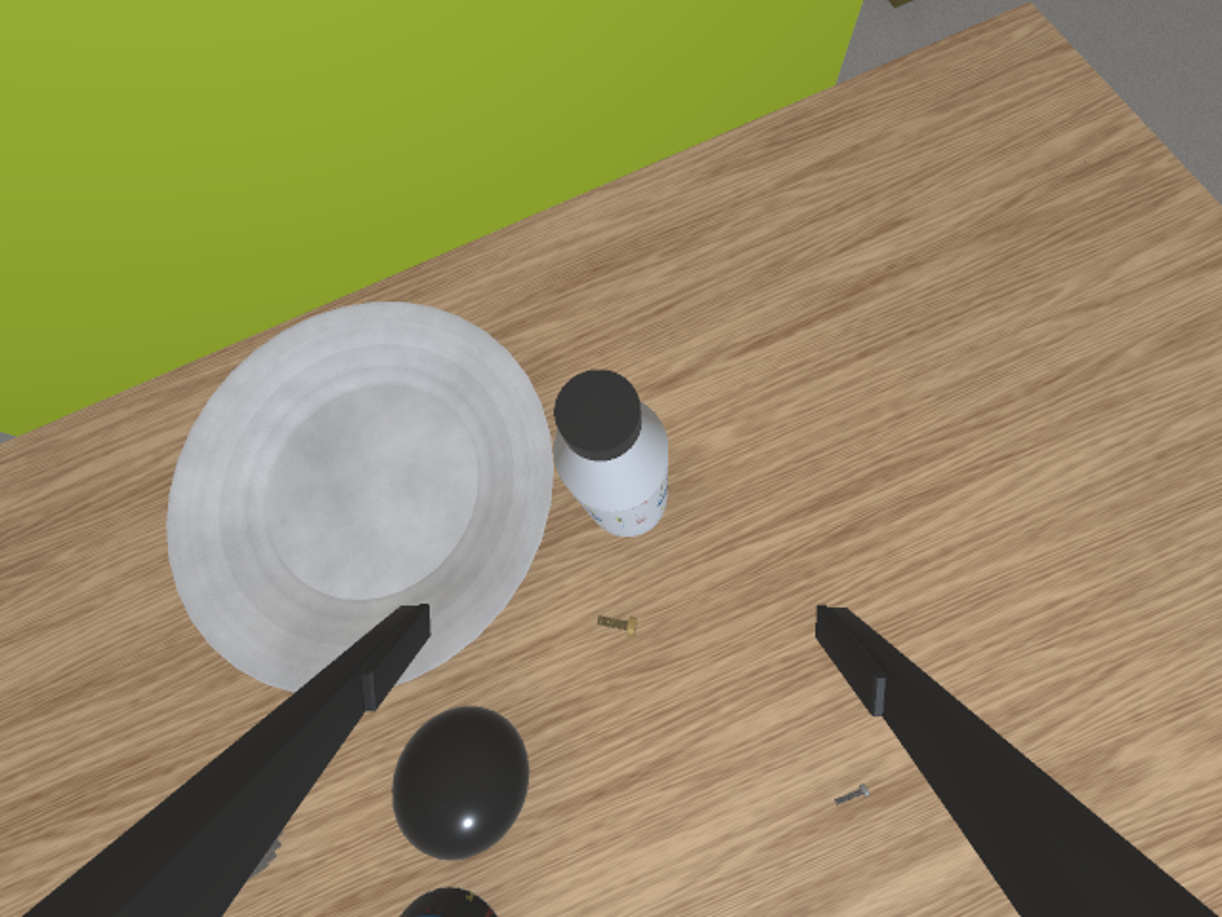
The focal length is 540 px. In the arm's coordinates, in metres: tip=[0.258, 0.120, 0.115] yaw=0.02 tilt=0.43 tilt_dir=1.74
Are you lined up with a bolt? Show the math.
Bolt: pixel (619, 623)
Spot straight below the gripper: (646, 610)
Offset right in the picture ≈ -0.015 m
Offset up in the picture ≈ -0.007 m
Picture right, in the arm's axes = (cos(yaw), sin(yaw)) = (cos(0.02), sin(0.02)) = (1.000, 0.020)
Picture up, in the arm's axes = (-sin(yaw), cos(yaw)) = (-0.020, 1.000)
Move = offset right · picture right + offset up · picture up = -0.015 · (1.000, 0.020) + (-0.007) · (-0.020, 1.000) = (-0.015, -0.007) m
New position = tip + move = (0.258, 0.120) + (-0.015, -0.007) = (0.243, 0.113) m
Length of the move = √((-0.015)² + (-0.007)²) = 0.017 m
Lined up (within 0.02 m)? 0.017 < 0.02, so yes
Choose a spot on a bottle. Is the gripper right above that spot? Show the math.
Bottle: pixel (606, 432)
Spot straight below the gripper: (646, 610)
Offset right in the picture ≈ -0.008 m
Offset up in the picture ≈ 0.060 m
Picture right, in the arm's axes = (cos(yaw), sin(yaw)) = (cos(0.02), sin(0.02)) = (1.000, 0.020)
Picture up, in the arm's axes = (-sin(yaw), cos(yaw)) = (-0.020, 1.000)
Move = offset right · picture right + offset up · picture up = -0.008 · (1.000, 0.020) + 0.060 · (-0.020, 1.000) = (-0.009, 0.060) m
New position = tip + move = (0.258, 0.120) + (-0.009, 0.060) = (0.249, 0.180) m
Length of the move = √((-0.009)² + 0.060²) = 0.061 m
Lined up (within 0.02 m)? 0.061 ≥ 0.02, so no
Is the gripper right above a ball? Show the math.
Ball: pixel (461, 782)
Spot straight below the gripper: (646, 610)
Offset right in the picture ≈ -0.083 m
Offset up in the picture ≈ -0.074 m
Picture right, in the arm's axes = (cos(yaw), sin(yaw)) = (cos(0.02), sin(0.02)) = (1.000, 0.020)
Picture up, in the arm's axes = (-sin(yaw), cos(yaw)) = (-0.020, 1.000)
Move = offset right · picture right + offset up · picture up = -0.083 · (1.000, 0.020) + (-0.074) · (-0.020, 1.000) = (-0.082, -0.076) m
New position = tip + move = (0.258, 0.120) + (-0.082, -0.076) = (0.176, 0.044) m
Length of the move = √((-0.082)² + (-0.076)²) = 0.112 m
Lined up (within 0.02 m)? 0.112 ≥ 0.02, so no
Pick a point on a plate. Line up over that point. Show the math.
Plate: pixel (359, 490)
Spot straight below the gripper: (646, 610)
Offset right in the picture ≈ -0.185 m
Offset up in the picture ≈ 0.075 m
Picture right, in the arm's axes = (cos(yaw), sin(yaw)) = (cos(0.02), sin(0.02)) = (1.000, 0.020)
Picture up, in the arm's axes = (-sin(yaw), cos(yaw)) = (-0.020, 1.000)
Move = offset right · picture right + offset up · picture up = -0.185 · (1.000, 0.020) + 0.075 · (-0.020, 1.000) = (-0.186, 0.071) m
New position = tip + move = (0.258, 0.120) + (-0.186, 0.071) = (0.072, 0.191) m
Length of the move = √((-0.186)² + 0.071²) = 0.199 m
Lined up to begin with (within 0.02 m)? 0.199 ≥ 0.02, so no
